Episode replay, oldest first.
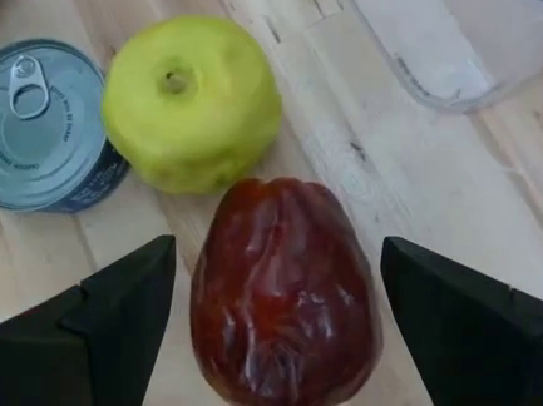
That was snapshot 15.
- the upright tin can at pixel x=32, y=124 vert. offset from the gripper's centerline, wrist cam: up by 12 mm
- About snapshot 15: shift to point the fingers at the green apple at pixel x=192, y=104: left by 29 mm / up by 30 mm
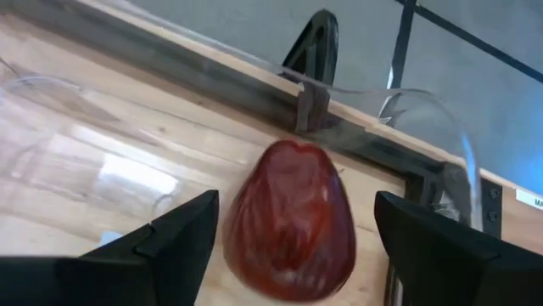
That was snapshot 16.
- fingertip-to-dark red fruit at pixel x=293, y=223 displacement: left by 0 mm / down by 22 mm / forward by 18 mm
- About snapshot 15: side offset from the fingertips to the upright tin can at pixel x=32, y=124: left by 114 mm
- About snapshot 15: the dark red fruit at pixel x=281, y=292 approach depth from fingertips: 8 mm
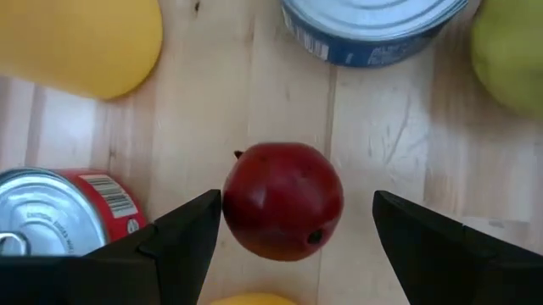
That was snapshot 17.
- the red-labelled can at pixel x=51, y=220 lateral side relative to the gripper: left
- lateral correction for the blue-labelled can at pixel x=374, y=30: right
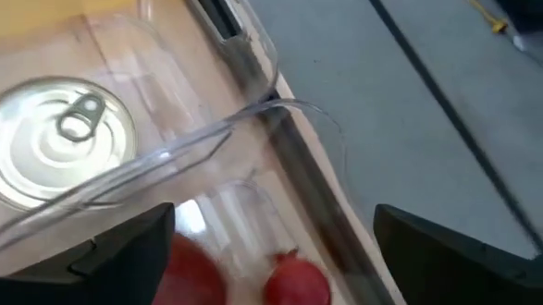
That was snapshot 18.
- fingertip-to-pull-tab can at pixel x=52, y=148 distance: 143 mm
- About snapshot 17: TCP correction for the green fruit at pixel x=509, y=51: right by 65 mm / up by 56 mm
